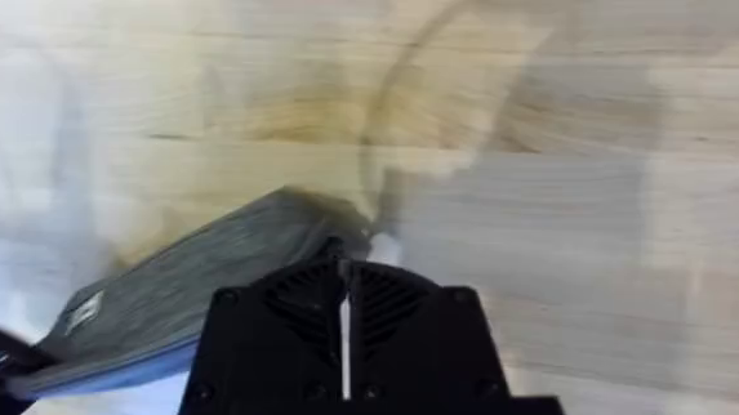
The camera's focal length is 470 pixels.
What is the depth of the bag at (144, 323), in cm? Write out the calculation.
Actual span ≈ 23.8 cm
Edge pixels: (14, 391), (359, 213)
Span in the image = √((359 − 14)² + (391 − 213)²) = 388 px
Distance from the camera = focal length × actual span / span in the image = 470 × 23.8 / 388 = 28.8 cm
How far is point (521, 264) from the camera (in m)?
0.283
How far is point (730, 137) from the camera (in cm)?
23.8
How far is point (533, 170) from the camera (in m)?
0.267
